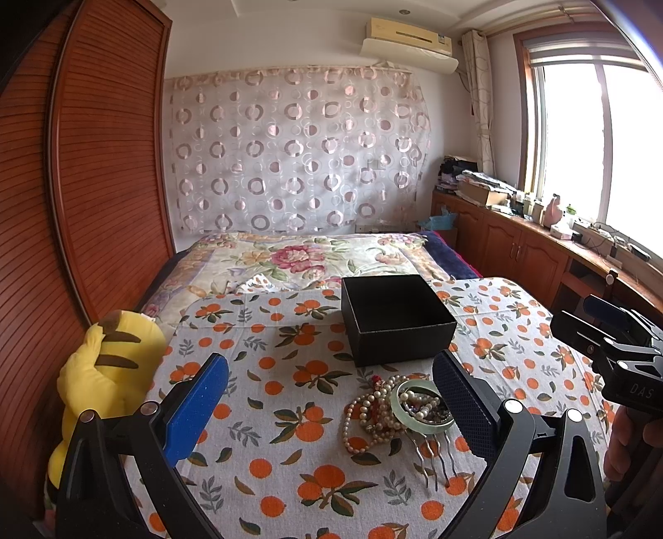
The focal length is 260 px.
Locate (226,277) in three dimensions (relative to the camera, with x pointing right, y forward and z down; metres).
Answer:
(-0.450, 1.028, -0.022)

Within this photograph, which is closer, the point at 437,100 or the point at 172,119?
the point at 172,119

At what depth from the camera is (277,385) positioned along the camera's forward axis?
0.893ft

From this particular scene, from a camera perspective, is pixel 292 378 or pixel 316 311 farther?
pixel 316 311

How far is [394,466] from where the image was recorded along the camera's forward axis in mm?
185

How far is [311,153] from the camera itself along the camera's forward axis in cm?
192.2

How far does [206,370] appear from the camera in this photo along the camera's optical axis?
0.09 metres

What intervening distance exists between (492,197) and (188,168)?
2.44 m

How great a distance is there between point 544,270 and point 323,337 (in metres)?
1.44

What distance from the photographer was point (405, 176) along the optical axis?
2088 millimetres

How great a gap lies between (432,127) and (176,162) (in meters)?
2.32

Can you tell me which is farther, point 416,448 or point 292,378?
point 292,378

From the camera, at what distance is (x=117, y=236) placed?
70.4 centimetres

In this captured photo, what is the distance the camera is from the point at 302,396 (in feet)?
0.85

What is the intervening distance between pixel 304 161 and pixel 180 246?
1374mm

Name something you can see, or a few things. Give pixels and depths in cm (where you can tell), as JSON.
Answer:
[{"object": "open black box", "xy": [396, 317], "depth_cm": 37.0}, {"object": "orange-print cloth", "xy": [290, 315], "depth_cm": 39.0}, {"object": "pale green bangle", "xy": [419, 409]}, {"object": "pearl necklace", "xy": [367, 419]}, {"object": "metal hair comb", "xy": [433, 454], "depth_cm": 19.0}]

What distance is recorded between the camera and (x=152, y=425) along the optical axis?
53 millimetres

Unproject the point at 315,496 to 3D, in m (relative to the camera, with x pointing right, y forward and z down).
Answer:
(-0.013, 0.160, 0.183)
